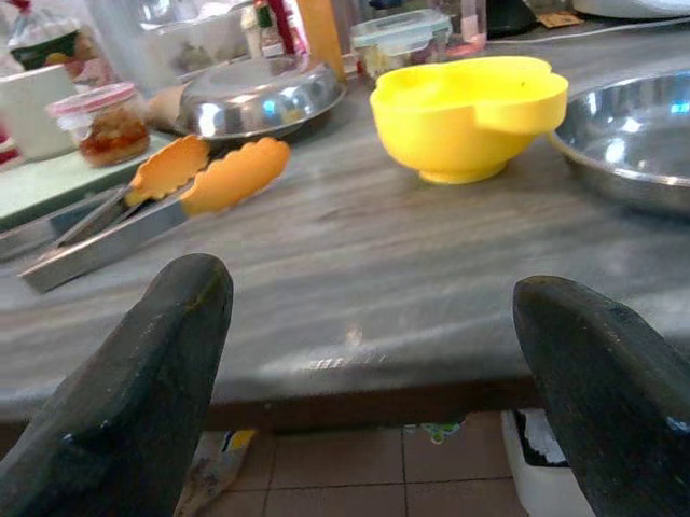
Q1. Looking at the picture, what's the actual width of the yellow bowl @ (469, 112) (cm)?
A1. The physical width of the yellow bowl @ (469, 112) comes out to 10.3 cm.

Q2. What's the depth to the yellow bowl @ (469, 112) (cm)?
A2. From where the picture was taken, the yellow bowl @ (469, 112) is about 22.5 cm away.

